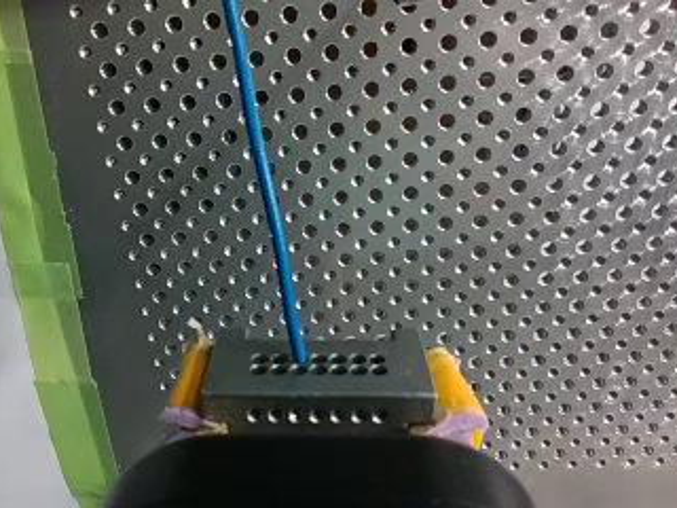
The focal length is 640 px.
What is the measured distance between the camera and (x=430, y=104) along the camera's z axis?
1.151 ft

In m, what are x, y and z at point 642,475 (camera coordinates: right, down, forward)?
(0.215, 0.157, 0.459)

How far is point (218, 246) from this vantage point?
1.267 feet

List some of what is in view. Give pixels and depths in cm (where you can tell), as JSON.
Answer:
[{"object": "blue cable", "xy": [269, 191]}, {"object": "perforated table", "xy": [515, 212], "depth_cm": 37.8}, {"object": "dark connector", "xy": [316, 398]}]

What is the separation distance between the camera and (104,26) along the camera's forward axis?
0.33 meters

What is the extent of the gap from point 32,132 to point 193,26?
0.11 m

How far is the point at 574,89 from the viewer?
1.130ft

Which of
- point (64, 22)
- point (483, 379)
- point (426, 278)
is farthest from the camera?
point (483, 379)

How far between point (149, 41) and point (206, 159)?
6.8cm

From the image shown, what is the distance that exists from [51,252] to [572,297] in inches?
12.69

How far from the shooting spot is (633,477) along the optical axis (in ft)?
1.51

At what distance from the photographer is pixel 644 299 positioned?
1.320 feet

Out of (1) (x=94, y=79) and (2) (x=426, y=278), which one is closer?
(1) (x=94, y=79)

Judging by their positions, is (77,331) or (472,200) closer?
(472,200)

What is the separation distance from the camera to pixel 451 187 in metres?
0.37

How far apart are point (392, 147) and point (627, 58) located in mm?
126

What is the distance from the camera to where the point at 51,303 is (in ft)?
1.33

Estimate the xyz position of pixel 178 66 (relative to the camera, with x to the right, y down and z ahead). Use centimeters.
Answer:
(-8.6, -10.1, 34.3)
